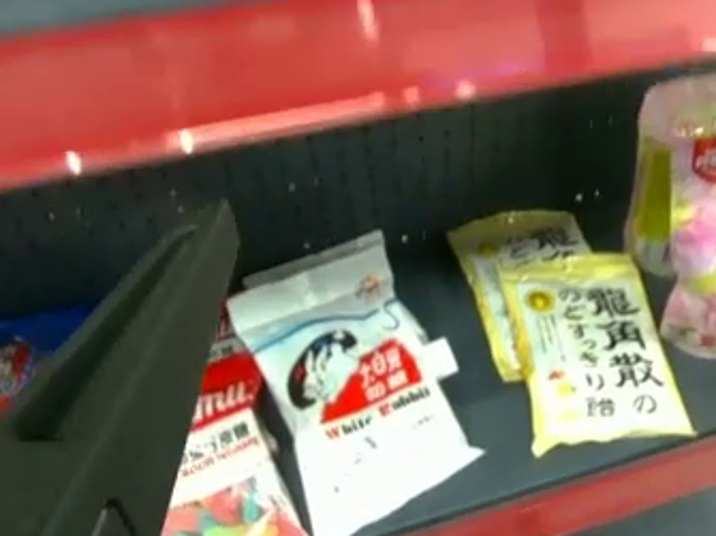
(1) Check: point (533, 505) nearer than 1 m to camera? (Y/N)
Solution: Y
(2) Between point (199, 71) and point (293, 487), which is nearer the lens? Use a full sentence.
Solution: Comparing point (293, 487) and point (199, 71), the smaller distance from the camera belongs to point (199, 71).
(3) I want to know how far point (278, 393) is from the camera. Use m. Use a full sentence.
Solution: Measured from the camera, point (278, 393) is 0.569 m away.
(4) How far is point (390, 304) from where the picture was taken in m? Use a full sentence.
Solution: From the viewpoint of this photo, point (390, 304) is 0.609 m away.
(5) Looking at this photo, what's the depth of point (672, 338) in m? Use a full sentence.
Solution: Point (672, 338) sits 0.600 m from the camera.
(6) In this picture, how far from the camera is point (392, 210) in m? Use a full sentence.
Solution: Point (392, 210) sits 0.688 m from the camera.
